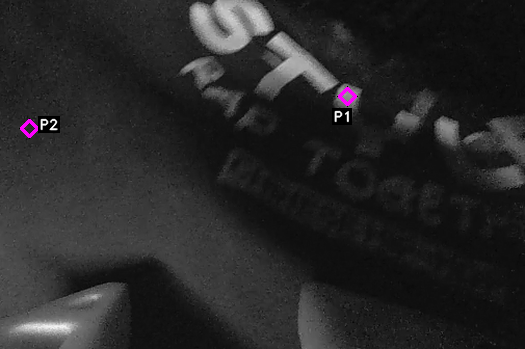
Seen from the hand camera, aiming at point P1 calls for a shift up.
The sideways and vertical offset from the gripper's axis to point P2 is 2.2 inches to the left and 0.9 inches up.
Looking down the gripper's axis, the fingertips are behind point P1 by 3.0 inches.
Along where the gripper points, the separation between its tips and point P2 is 1.8 inches.
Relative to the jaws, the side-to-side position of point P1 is 2.0 inches to the right.
